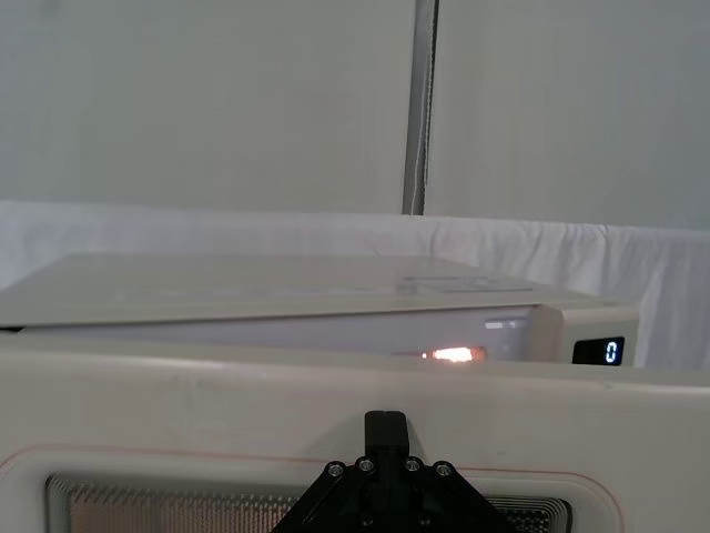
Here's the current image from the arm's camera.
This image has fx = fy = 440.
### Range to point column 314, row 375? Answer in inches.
The camera is separated from point column 314, row 375 by 7.0 inches.

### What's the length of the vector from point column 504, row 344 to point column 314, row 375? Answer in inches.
distance from point column 504, row 344 to point column 314, row 375 is roughly 6.2 inches

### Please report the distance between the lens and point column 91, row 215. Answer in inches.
In camera coordinates, point column 91, row 215 has a depth of 19.9 inches.

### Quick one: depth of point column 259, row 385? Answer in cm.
In this image, the depth of point column 259, row 385 is roughly 17.8 centimetres.

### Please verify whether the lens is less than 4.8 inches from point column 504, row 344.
No

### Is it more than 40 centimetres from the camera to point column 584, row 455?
No

